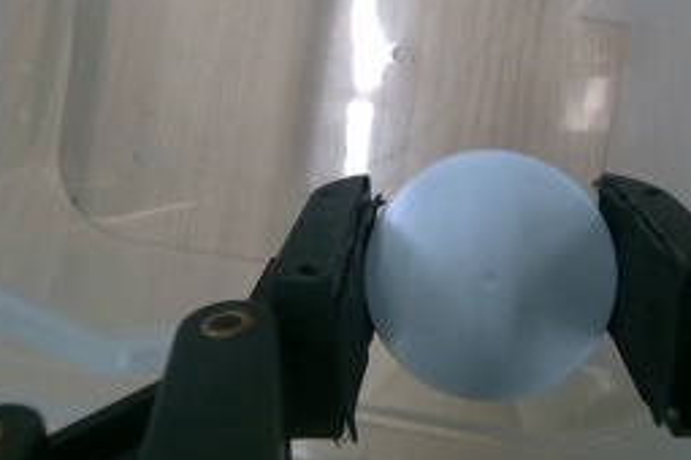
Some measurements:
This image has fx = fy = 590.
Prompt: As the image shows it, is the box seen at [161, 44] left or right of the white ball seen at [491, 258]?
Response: Left.

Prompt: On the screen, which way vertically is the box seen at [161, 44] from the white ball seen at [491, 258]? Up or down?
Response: Up.

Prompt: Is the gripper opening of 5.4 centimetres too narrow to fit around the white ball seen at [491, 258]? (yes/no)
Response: No.

